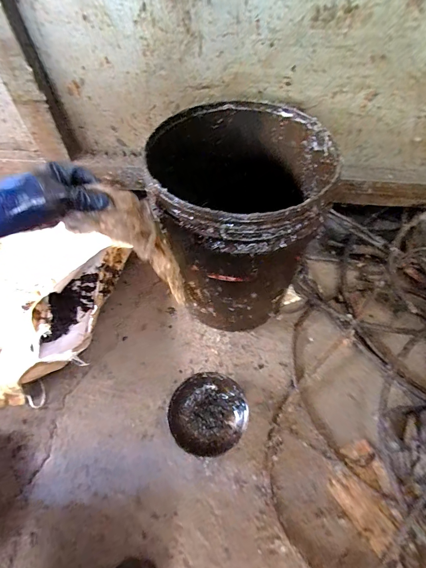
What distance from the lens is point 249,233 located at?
0.412 metres

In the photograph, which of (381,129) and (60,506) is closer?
(60,506)

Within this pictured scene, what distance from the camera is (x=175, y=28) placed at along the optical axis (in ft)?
1.905

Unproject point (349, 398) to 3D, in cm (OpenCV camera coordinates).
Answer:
(28.0, 23.4, 63.0)

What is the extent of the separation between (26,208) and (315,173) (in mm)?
453

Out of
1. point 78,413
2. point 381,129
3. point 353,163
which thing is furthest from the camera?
point 353,163

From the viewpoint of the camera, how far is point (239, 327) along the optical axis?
713mm

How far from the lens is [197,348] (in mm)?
696

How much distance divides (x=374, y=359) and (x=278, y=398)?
230 mm

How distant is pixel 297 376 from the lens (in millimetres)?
649

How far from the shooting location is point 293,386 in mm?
638

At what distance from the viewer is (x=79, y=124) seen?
2.495ft

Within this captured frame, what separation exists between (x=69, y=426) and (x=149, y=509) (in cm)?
22.0

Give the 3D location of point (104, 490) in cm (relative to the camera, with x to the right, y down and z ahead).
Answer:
(-19.3, 36.6, 54.6)

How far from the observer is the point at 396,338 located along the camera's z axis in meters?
0.681

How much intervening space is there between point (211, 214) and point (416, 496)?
1.858 feet

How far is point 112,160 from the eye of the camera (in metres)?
0.803

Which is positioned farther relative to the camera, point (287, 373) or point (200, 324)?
point (200, 324)

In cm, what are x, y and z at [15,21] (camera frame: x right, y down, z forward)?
(-37.9, -50.3, 59.0)

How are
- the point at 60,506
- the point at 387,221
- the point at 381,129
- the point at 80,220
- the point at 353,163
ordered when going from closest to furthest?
the point at 80,220 → the point at 60,506 → the point at 381,129 → the point at 353,163 → the point at 387,221

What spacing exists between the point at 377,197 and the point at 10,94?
907mm

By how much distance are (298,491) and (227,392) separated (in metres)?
0.204

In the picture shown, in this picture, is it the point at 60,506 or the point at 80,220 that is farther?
the point at 60,506
